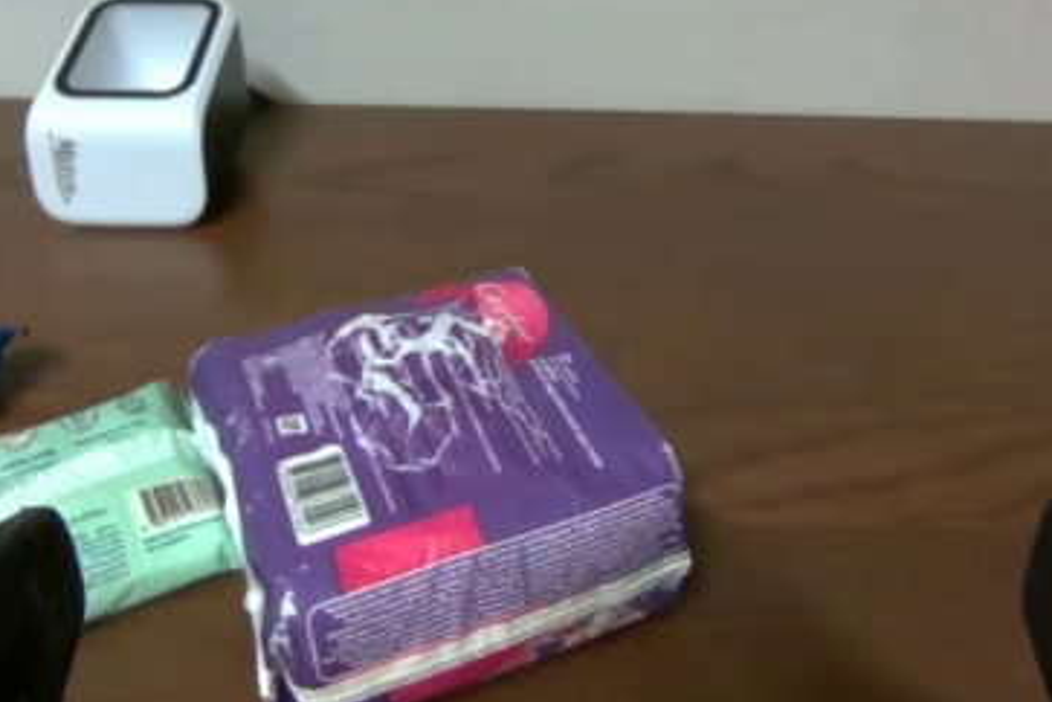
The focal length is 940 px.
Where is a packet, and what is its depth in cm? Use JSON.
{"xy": [105, 462], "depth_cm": 29.0}
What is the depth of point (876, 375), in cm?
38.5
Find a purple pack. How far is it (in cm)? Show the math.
Position in the image: (453, 488)
Edge pixels: (243, 548), (661, 441)
Size in pixels = sqrt((661 - 243)^2 + (548 - 441)^2) = 431 px
Real size ≈ 11.7 cm
Distance from the camera = focal length * real size / size in pixels = 940 * 11.7 / 431 = 25.5 cm
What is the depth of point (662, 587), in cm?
27.3
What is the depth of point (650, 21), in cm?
58.7
